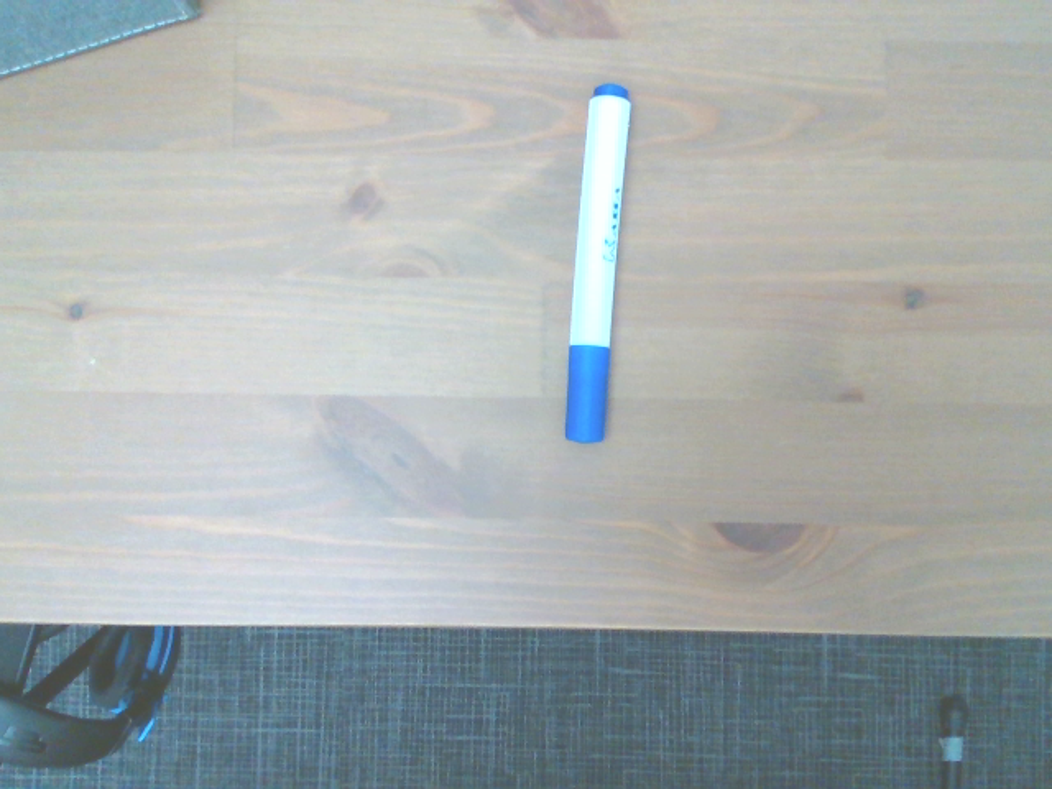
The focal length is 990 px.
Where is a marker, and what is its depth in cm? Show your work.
Position in the image: (592, 265)
Endpoints: (582, 442), (610, 84)
Span in the image = √((610 - 582)² + (442 - 84)²) = 359 px
Actual span ≈ 13.0 cm
Distance = focal length × actual span / span in the image = 990 × 13.0 / 359 = 35.8 cm
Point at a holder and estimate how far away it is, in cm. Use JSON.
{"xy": [91, 30], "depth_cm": 37.0}
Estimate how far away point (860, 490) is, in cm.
36.7
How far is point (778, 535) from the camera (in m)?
0.37
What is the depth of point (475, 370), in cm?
37.0
